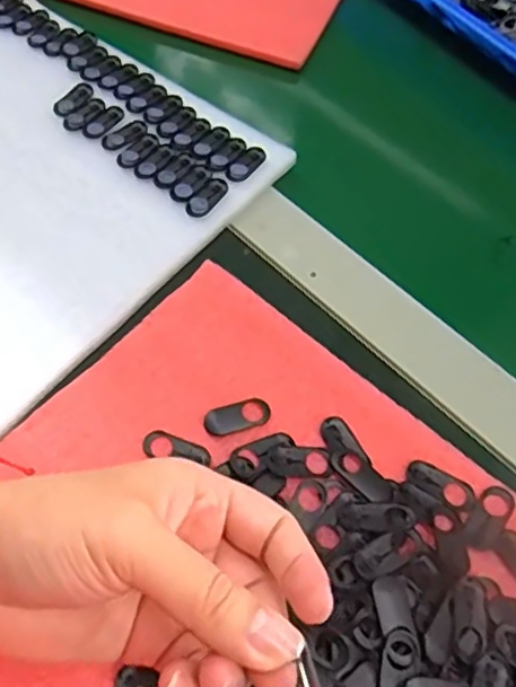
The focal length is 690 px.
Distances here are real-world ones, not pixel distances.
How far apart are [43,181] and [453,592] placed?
0.991ft

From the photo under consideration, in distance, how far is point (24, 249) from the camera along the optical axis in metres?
0.37

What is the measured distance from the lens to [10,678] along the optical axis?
0.27 metres

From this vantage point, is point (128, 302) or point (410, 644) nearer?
point (410, 644)

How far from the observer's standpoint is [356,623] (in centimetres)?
28.3

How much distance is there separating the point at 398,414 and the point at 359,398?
0.77 inches

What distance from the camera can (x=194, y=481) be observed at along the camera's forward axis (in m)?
0.25

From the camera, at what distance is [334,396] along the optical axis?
1.136 feet

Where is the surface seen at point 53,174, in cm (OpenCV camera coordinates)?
(-12.3, -10.2, 40.0)

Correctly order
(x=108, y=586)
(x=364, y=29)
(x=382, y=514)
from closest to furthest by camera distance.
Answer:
(x=108, y=586)
(x=382, y=514)
(x=364, y=29)

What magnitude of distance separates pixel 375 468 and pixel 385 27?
0.42m

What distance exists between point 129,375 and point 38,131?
184mm

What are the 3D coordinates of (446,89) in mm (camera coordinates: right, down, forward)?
(167, -227, 612)

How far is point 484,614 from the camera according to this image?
0.955 feet

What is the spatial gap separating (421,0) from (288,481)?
0.41m

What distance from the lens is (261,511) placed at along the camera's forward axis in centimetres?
25.4

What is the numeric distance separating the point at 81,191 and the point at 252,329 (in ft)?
0.44

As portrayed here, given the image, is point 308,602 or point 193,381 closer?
point 308,602

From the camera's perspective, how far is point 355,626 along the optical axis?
0.28 metres

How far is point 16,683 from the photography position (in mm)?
272

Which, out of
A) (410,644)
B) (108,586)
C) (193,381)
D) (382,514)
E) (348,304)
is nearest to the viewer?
(108,586)

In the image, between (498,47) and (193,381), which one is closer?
(193,381)

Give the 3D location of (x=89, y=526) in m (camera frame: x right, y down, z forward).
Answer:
(-0.050, 0.054, 0.207)
